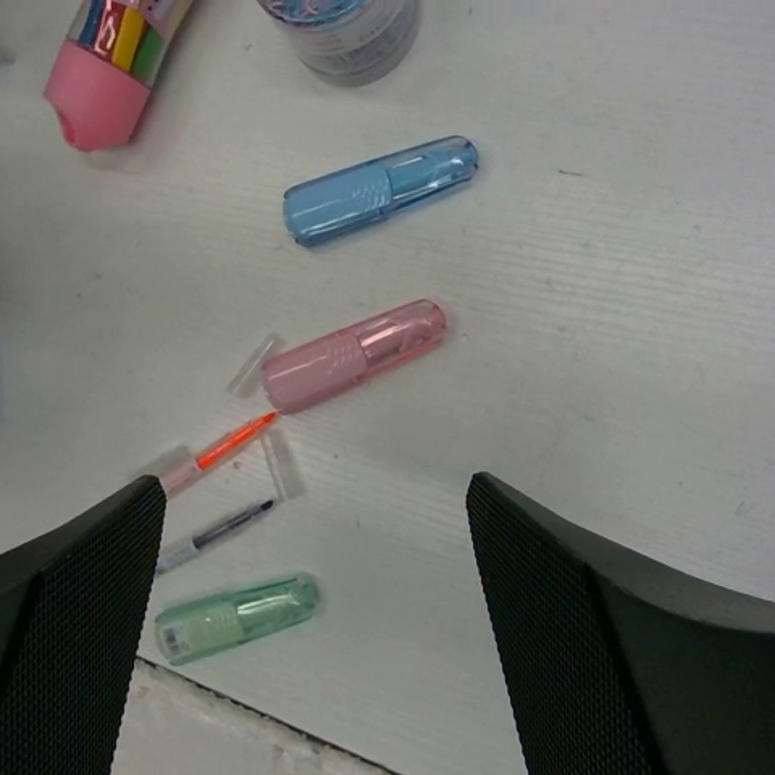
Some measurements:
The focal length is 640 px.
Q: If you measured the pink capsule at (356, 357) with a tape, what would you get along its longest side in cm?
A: I'd say 8 cm.
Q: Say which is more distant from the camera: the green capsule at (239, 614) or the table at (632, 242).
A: It would be the green capsule.
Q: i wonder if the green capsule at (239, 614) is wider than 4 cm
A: No
